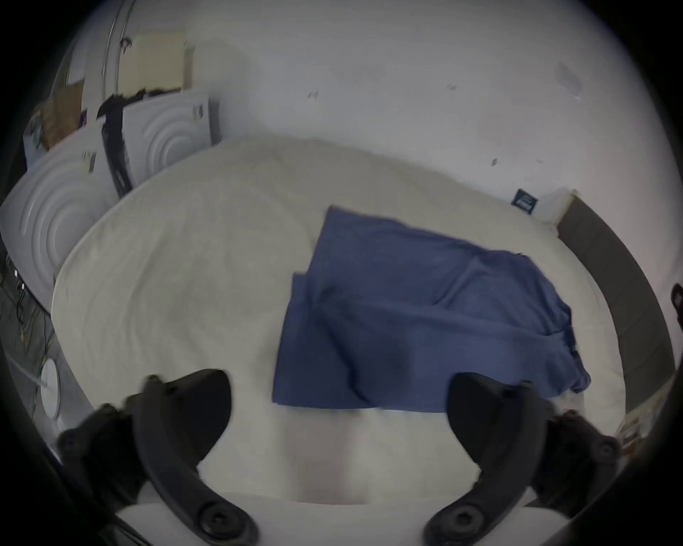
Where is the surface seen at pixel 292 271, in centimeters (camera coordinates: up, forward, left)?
(0.4, 27.7, 6.8)

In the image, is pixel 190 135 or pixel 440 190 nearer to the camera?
pixel 440 190

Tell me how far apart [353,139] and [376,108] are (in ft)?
0.665

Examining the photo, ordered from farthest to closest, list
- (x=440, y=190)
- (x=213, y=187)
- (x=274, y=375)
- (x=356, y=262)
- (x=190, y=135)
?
(x=190, y=135) → (x=440, y=190) → (x=213, y=187) → (x=356, y=262) → (x=274, y=375)

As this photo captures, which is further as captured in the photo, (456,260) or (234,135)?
(234,135)

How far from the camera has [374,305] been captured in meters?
0.259

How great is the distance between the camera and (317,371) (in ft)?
0.636

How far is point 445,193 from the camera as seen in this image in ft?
2.019

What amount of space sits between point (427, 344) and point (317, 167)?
564 millimetres

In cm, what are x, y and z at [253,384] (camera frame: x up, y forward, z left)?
(-11.2, 17.3, 9.0)

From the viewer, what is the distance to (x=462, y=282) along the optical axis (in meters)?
0.316

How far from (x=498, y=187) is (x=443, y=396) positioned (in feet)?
3.811

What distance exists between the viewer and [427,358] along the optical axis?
0.218 m

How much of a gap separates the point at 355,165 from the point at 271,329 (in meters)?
0.623

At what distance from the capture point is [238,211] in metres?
0.354

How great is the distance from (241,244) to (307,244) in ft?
0.354

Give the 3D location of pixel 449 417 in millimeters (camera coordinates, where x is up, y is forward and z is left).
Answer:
(-67, 71, -50)

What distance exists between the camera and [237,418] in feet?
0.483

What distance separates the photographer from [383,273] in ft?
0.984

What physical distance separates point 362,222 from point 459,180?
86.4cm

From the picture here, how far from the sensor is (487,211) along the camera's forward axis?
60.3cm

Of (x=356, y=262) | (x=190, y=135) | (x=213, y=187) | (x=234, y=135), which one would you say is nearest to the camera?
(x=356, y=262)

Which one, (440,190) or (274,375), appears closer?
(274,375)
